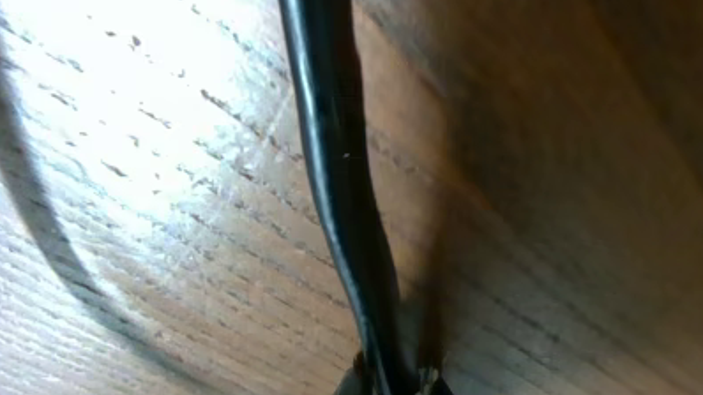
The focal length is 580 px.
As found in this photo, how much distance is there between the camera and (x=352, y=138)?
6.3 cm

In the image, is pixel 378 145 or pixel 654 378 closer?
pixel 378 145

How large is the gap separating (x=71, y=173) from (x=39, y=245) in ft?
0.06

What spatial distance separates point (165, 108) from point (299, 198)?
1.8 centimetres

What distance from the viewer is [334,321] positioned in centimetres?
8.7

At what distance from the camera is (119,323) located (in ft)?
0.31

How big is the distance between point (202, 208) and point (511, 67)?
4.2cm

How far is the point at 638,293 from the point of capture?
0.07 metres

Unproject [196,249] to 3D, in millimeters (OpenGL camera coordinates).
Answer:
(-21, -7, -80)

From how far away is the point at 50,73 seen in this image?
64mm

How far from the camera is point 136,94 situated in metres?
0.06

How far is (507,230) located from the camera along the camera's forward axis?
7.0 centimetres

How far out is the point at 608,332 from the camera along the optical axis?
8.0cm

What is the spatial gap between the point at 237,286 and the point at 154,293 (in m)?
0.01

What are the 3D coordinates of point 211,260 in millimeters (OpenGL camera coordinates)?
(-19, -9, -81)

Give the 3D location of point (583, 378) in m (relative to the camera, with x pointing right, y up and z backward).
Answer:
(0.037, -0.029, -0.089)

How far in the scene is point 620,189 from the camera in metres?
0.06

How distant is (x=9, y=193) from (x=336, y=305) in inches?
1.81

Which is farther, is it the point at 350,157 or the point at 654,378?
the point at 654,378

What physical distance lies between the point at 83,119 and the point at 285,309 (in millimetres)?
38
